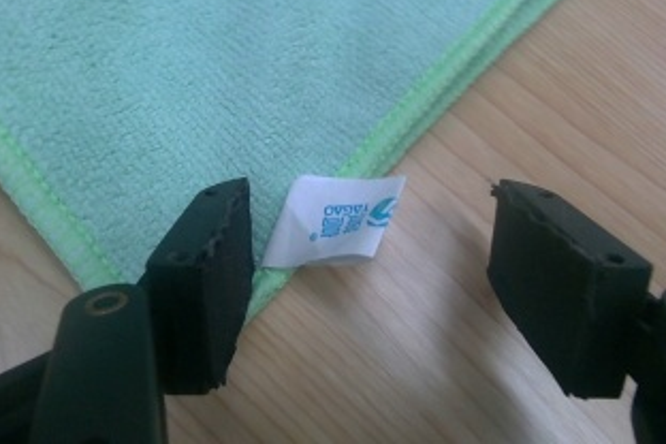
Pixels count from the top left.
farther item, the towel at column 146, row 65 vs the white care tag at column 338, row 210:
the towel
